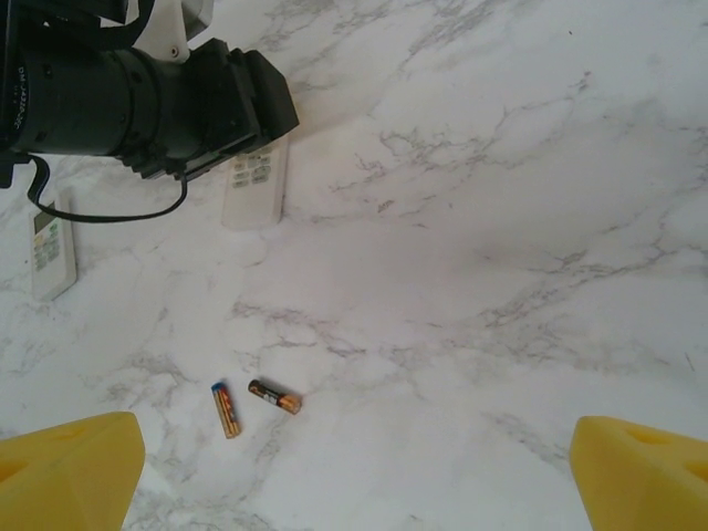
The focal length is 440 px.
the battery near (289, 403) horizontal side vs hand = left
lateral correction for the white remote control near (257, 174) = left
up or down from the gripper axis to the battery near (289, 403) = down
